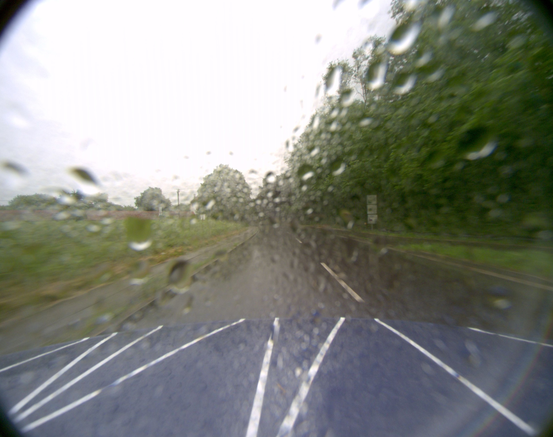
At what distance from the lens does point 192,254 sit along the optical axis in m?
9.16

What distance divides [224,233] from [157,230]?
7484mm

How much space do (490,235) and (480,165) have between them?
359 centimetres

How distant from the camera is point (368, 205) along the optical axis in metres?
15.9

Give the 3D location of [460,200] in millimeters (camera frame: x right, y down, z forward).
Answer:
(10663, -1203, 11341)

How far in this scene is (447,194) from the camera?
11.5 meters

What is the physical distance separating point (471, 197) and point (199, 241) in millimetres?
16271

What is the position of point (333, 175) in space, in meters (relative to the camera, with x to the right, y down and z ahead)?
(5.63, -4.48, 19.48)

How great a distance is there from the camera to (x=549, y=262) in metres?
4.80

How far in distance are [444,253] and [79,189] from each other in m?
114

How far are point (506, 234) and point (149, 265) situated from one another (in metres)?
15.1

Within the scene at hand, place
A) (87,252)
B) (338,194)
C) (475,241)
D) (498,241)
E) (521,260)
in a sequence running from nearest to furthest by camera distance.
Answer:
(521,260) < (87,252) < (498,241) < (475,241) < (338,194)

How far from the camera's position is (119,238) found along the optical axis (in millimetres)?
7740

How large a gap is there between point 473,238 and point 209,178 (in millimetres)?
51197

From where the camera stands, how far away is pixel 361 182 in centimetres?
1561

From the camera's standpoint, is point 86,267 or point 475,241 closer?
point 86,267

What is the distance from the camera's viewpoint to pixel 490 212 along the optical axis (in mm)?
9528

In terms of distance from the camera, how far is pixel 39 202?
64.5 metres

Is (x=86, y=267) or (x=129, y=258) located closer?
(x=86, y=267)

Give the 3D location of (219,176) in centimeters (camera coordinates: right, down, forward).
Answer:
(-1543, -1166, 5169)

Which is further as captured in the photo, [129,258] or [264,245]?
[264,245]

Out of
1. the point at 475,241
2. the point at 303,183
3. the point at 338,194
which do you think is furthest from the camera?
the point at 303,183

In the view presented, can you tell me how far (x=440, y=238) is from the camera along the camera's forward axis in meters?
10.5
